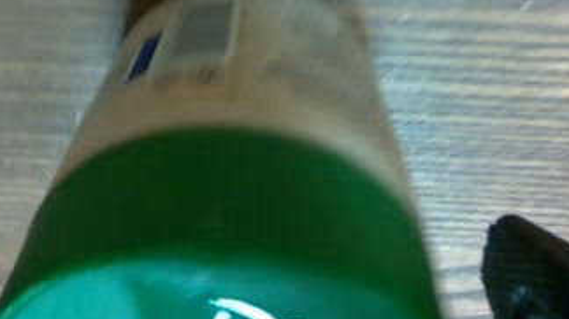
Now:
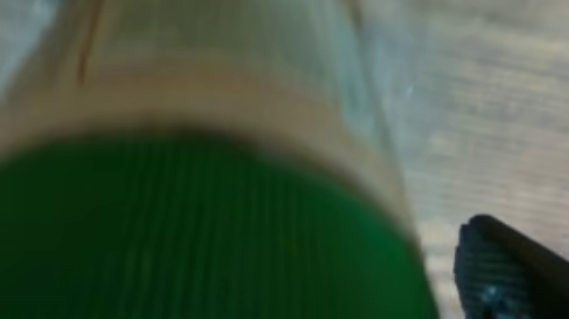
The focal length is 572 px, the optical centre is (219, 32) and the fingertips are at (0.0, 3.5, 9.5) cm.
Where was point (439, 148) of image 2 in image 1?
[422, 186]
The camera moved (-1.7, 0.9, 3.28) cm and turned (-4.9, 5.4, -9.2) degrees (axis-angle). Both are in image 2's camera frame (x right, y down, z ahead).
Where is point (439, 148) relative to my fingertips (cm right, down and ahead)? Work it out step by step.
Match in image 1: (422, 186)
Lens distortion: small
Without the rotation = (422, 186) rotated by (4.9, -5.4, 9.2) degrees = (338, 156)
Disparity in x = 338 - 439 = -101 px
Pixels from centre = 338 - 219 = 119 px
Depth = (focal length · move right - pixels from centre · move ahead) / disparity = (572 · (-1.7) - 119 · 3.28) / (-101) = (-972.4 - 390.32) / (-101) = -1362.72 / (-101) = 13.5 cm
Right of the camera = (x - centre x) · depth / focal length = (439 - 219) · 13.5 / 572 = 5.2 cm
Down from the camera = (y - centre y) · depth / focal length = (148 - 32) · 13.5 / 572 = 2.7 cm
Offset = (right, down, depth) - fingertips = (5.2, 2.7, 13.5) - (0.0, 3.5, 9.5) = (5.2, -0.8, 4.0) cm
Is that point where the fingertips would close? no
